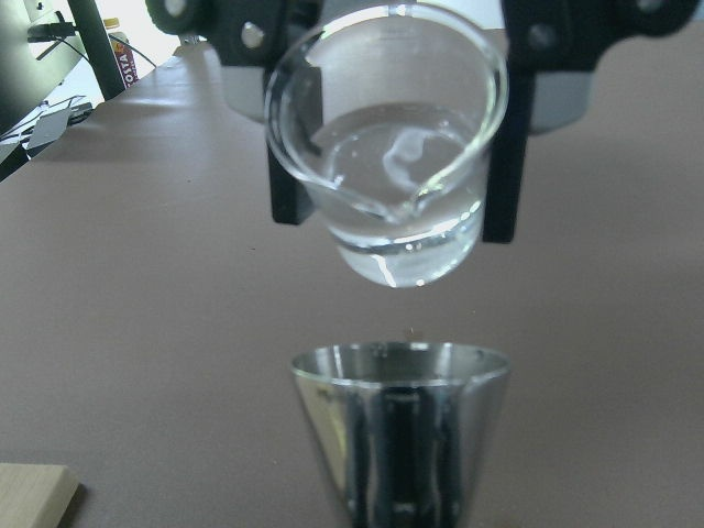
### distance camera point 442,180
about 0.107 meters

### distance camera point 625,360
about 0.323 meters

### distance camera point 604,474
about 0.263 meters

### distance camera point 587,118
about 0.639 meters

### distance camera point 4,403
about 0.329 meters

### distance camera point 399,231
about 0.109 meters

